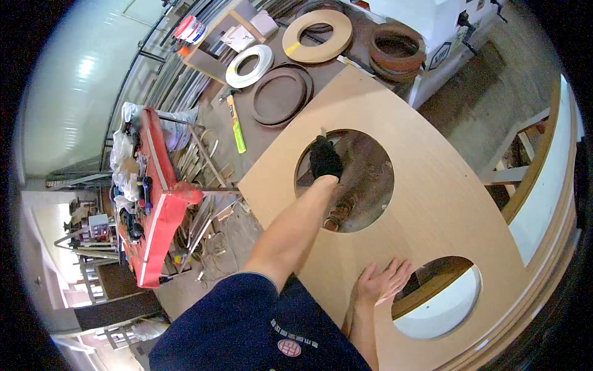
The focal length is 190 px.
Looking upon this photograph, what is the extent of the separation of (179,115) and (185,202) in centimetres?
138.2

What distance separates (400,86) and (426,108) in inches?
18.75

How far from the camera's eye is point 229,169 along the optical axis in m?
1.62

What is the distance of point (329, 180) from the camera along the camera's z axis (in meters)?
0.44

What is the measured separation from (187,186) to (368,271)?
1018mm

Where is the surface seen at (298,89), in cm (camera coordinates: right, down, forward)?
(0.0, -33.1, 60.3)

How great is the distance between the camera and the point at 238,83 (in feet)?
2.26

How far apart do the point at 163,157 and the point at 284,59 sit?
94.9 cm

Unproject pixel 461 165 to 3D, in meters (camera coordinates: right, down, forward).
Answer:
(0.455, -0.055, 0.384)

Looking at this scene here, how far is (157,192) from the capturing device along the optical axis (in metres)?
0.89

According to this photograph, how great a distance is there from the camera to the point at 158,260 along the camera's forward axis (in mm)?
1233

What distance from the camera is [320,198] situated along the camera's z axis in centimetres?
40.2

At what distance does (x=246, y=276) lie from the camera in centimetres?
25.9

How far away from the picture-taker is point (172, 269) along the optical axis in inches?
66.95

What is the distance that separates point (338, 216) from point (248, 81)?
100.3cm

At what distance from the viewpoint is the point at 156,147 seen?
3.309 ft

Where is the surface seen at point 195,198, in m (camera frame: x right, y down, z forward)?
(-0.650, 0.081, 1.080)
